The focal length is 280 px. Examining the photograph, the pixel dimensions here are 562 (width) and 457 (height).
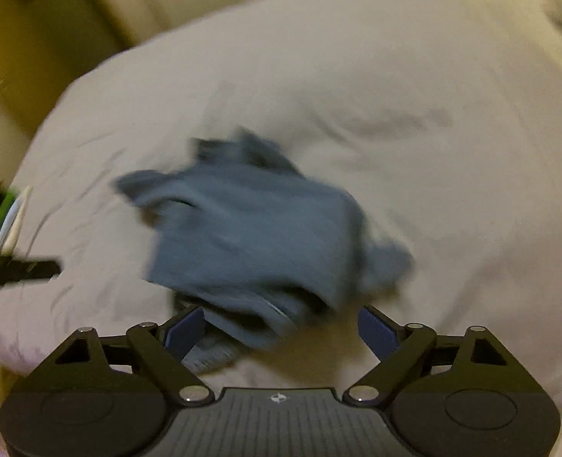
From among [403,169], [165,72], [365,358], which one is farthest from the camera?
[165,72]

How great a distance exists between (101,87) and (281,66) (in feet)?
3.278

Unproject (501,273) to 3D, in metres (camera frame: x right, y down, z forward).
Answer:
(0.286, 0.052, 0.291)

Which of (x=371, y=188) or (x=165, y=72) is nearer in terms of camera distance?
(x=371, y=188)

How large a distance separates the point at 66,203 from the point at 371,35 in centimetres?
96.4

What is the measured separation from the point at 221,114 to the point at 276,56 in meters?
0.203

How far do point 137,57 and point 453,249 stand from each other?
143.6cm

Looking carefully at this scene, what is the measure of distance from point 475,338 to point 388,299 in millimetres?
297

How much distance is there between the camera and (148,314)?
445mm

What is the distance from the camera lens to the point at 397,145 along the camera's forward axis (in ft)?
1.494

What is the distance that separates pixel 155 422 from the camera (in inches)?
1.71

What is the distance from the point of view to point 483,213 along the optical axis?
335 mm

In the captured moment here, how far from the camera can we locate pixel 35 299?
1.793ft

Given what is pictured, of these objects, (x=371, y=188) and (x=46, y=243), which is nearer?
(x=371, y=188)

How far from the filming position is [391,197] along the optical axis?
0.419 m

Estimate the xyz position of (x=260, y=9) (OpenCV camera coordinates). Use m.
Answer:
(-0.073, -0.810, 0.837)

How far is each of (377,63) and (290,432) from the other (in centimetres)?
63.6

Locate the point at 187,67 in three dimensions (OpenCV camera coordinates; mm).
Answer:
(-307, -545, 827)

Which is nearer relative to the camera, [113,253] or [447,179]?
[447,179]

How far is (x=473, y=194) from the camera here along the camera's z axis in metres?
0.355

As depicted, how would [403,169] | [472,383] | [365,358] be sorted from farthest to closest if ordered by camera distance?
[403,169]
[365,358]
[472,383]

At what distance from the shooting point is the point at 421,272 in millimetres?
352

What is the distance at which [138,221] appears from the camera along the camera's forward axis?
1.798 ft
